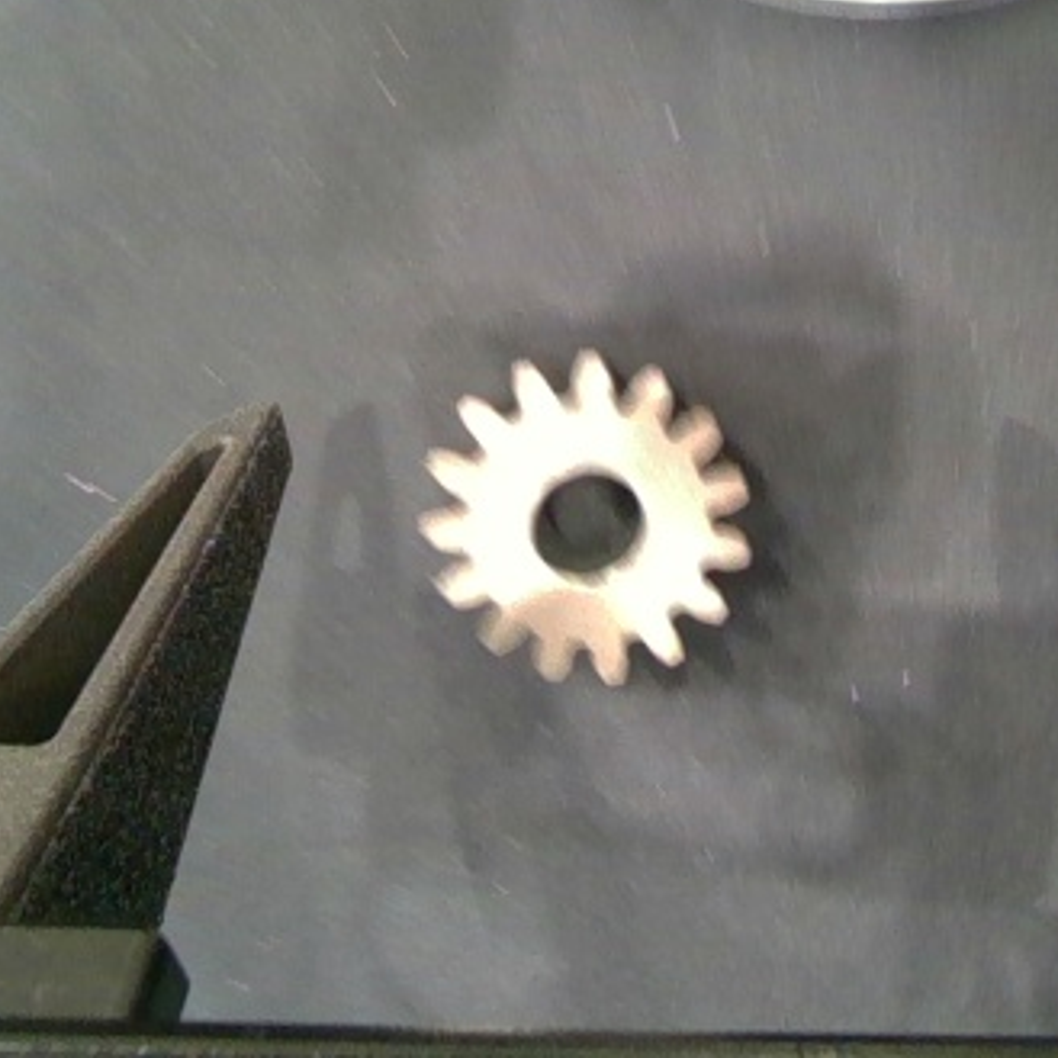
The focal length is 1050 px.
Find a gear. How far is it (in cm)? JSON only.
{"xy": [586, 432], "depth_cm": 14.7}
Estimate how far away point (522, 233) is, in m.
0.15
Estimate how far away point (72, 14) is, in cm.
15.1
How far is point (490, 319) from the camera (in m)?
0.16
